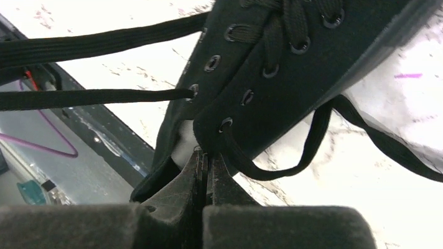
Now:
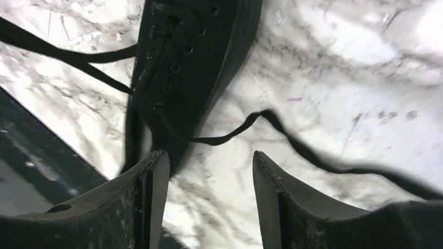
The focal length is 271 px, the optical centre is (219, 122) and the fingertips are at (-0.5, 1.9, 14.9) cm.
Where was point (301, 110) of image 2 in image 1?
[417, 91]
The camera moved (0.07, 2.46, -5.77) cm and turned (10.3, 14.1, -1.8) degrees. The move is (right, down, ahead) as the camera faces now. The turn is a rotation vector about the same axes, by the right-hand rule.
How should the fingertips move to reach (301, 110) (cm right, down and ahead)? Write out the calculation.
Same point in image 1: (417, 91)
Lens distortion: small
Without the rotation = (417, 91) rotated by (-10.3, -14.1, 1.8) degrees = (328, 145)
Disparity in y = 145 - 110 = 35 px
Pixels from centre = 145 - 122 = 23 px
Depth = (focal length * move down - pixels from centre * move ahead) / disparity = (271 * 2.46 - 23 * (-5.77)) / 35 = (666.66 - (-132.71)) / 35 = 799.37 / 35 = 22.8 cm
Right of the camera = (x - centre x) * depth / focal length = (301 - 219) * 22.8 / 271 = 6.9 cm
Down from the camera = (y - centre y) * depth / focal length = (110 - 122) * 22.8 / 271 = -1.0 cm
Offset = (right, down, depth) - fingertips = (6.9, -1.0, 22.8) - (-0.5, 1.9, 14.9) = (7.4, -2.9, 7.9) cm
If I closed now, would that point be between the fingertips? no
